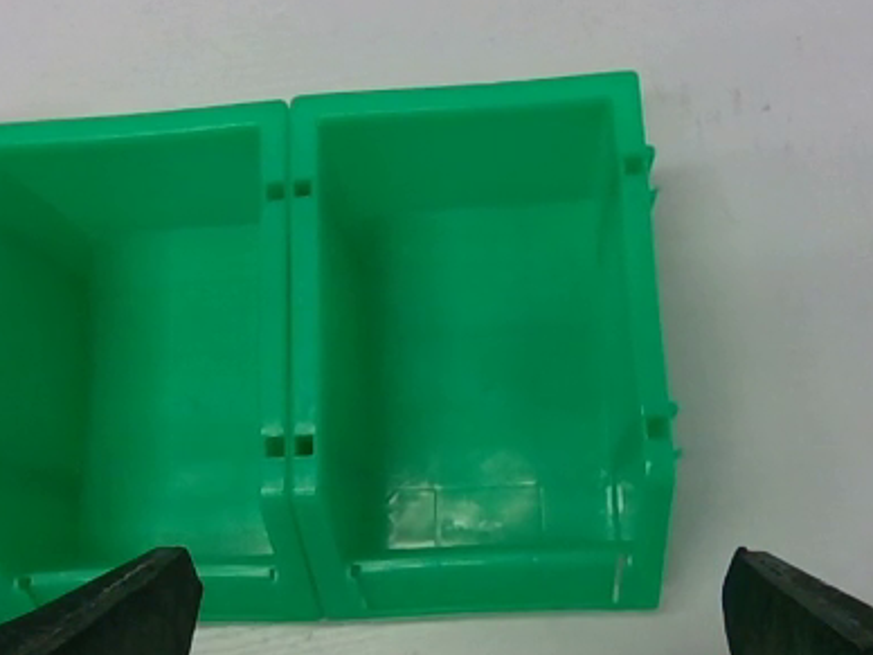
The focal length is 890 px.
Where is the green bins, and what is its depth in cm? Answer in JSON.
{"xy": [462, 113], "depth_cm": 30.6}
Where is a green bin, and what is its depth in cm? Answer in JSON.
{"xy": [289, 291], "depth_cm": 29.3}
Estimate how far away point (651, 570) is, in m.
0.304
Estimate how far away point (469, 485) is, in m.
0.354
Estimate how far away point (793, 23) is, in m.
0.378
